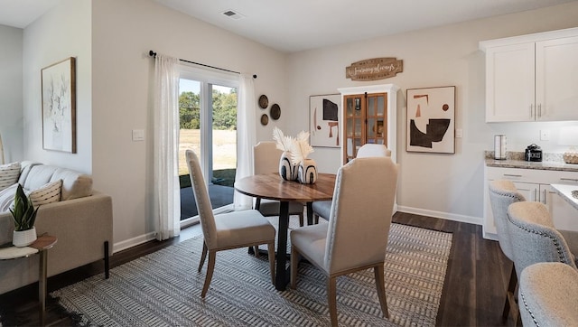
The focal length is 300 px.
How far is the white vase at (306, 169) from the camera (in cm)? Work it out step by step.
Endpoints: (308, 158), (308, 184)
Actual size ≈ 22.4 cm
Size in pixels = 184 − 158 = 26 px
Depth = focal length × actual size / size in pixels = 300 × 22.4 / 26 = 258.5 cm
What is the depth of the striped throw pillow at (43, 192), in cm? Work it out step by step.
Endpoints: (28, 196), (62, 185)
Actual size ≈ 27.3 cm
Size in pixels = √((62 − 28)² + (196 − 185)²) = 36 px
Depth = focal length × actual size / size in pixels = 300 × 27.3 / 36 = 227.5 cm
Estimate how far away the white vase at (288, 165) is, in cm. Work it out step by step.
Endpoints: (287, 151), (287, 180)
Actual size ≈ 27.1 cm
Size in pixels = 180 − 151 = 29 px
Depth = focal length × actual size / size in pixels = 300 × 27.1 / 29 = 280.3 cm
